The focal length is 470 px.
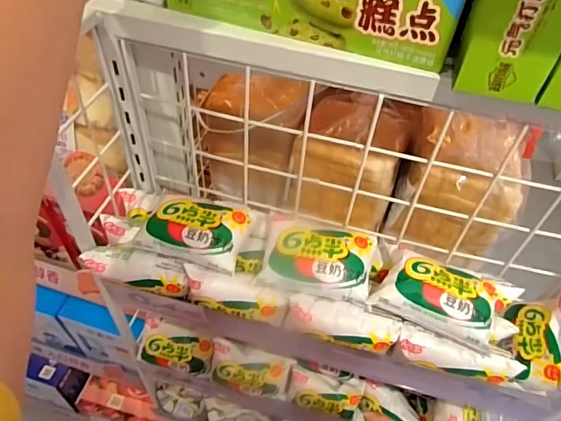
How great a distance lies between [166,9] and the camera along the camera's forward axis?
0.34m

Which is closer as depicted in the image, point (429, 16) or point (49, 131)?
point (49, 131)

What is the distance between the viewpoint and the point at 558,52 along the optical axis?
26.5 cm

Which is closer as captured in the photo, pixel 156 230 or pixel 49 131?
pixel 49 131

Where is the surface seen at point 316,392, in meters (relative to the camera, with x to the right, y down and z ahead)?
(0.044, 0.218, 0.557)

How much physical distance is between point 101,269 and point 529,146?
15.02 inches

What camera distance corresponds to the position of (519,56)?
27.2 cm

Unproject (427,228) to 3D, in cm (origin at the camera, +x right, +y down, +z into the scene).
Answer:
(15.3, 1.9, 48.8)

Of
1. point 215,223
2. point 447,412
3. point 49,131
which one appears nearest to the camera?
point 49,131

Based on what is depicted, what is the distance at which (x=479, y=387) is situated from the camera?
1.332 feet

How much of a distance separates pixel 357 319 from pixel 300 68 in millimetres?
202

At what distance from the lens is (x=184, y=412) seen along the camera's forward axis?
725mm

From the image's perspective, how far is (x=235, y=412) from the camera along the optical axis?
69.5cm

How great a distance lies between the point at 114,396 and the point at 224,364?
0.93 meters

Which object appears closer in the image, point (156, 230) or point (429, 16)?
point (429, 16)

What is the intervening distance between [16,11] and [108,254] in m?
0.24

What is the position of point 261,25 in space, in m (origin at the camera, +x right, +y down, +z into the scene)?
(-0.013, -0.127, 0.328)

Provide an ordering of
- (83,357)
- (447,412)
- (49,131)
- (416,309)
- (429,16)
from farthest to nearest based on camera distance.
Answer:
(83,357)
(447,412)
(416,309)
(429,16)
(49,131)

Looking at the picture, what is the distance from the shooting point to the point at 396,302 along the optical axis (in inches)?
14.76

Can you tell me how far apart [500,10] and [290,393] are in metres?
0.48

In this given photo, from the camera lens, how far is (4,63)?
0.21 metres

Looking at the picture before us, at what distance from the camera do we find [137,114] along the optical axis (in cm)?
41.8

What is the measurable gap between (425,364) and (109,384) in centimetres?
115.4
